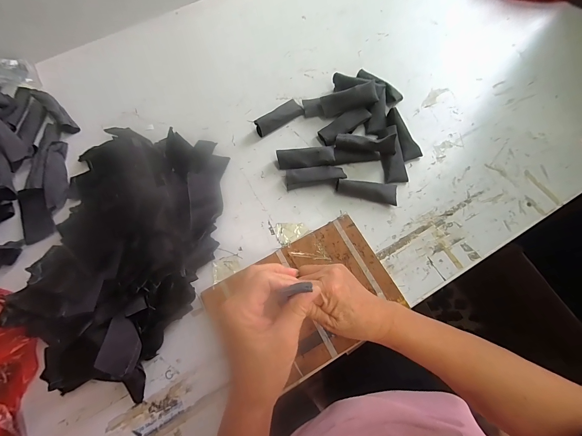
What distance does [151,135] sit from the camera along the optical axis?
21.44 inches

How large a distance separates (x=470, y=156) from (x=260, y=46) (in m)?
0.524

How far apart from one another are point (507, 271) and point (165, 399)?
2.871ft

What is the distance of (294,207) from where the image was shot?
1.591ft

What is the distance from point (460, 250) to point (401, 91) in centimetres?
34.3

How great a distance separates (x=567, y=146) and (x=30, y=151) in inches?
40.35

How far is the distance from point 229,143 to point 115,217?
242 mm

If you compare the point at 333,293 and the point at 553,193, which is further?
the point at 553,193

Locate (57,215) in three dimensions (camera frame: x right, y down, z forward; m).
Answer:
(-0.416, -0.005, 0.479)

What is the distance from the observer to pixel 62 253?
42.1 cm

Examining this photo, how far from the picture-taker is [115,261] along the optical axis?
0.373 m

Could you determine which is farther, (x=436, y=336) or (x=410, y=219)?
(x=410, y=219)

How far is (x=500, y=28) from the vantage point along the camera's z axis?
2.072 ft

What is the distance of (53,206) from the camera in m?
0.481

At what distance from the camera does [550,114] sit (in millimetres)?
534

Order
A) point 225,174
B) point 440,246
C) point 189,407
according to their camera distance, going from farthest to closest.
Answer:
point 225,174 → point 440,246 → point 189,407

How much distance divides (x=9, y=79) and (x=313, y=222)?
706 millimetres

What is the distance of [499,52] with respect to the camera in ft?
1.974

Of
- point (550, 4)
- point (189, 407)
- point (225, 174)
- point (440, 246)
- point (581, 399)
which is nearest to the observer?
point (581, 399)

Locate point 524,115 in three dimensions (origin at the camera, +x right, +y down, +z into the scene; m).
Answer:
(0.464, -0.204, 0.535)

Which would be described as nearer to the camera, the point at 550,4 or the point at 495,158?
the point at 495,158

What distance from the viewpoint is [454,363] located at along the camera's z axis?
0.270m

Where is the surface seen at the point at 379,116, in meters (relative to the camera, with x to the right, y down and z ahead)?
(0.172, -0.199, 0.525)
